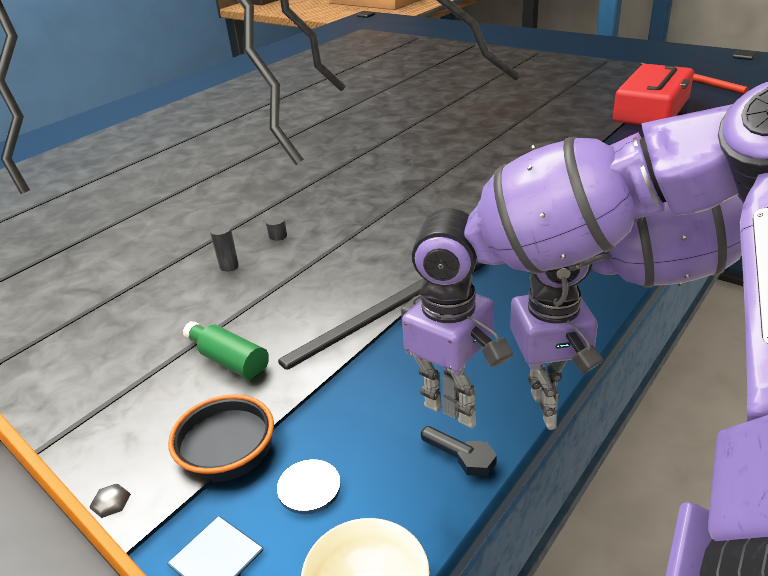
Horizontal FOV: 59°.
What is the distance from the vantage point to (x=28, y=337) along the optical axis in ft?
4.281

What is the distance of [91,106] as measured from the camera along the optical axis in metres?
3.922

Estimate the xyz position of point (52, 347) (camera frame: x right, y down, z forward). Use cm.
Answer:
(-62.2, 11.2, 127.3)

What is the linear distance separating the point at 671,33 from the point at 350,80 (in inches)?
107.24

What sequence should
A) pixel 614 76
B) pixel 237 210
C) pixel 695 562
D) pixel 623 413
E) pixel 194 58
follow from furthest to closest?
pixel 194 58
pixel 614 76
pixel 623 413
pixel 237 210
pixel 695 562

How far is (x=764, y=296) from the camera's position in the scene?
0.492 metres

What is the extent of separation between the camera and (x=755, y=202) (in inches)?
21.15

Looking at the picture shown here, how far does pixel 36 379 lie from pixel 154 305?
0.848 feet

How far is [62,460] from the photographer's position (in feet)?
3.398

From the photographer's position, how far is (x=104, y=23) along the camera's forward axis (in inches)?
151.04

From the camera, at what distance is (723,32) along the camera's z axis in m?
4.052

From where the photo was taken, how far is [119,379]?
1.183 metres

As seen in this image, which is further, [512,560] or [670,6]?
[670,6]

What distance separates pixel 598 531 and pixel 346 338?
1.113 meters

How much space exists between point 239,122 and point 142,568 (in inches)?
63.20

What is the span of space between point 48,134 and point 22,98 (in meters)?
1.646

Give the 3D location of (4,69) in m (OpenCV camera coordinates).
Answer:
(-0.894, -0.515, 1.598)

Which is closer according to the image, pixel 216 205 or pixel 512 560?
pixel 512 560

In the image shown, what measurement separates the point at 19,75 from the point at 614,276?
341.9 cm

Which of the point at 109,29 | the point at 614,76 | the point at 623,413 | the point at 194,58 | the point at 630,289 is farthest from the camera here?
the point at 194,58

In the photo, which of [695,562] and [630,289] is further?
[630,289]

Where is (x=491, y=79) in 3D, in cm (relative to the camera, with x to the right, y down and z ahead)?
(37.6, -72.8, 236.9)

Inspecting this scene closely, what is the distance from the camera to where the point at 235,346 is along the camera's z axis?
115.5cm
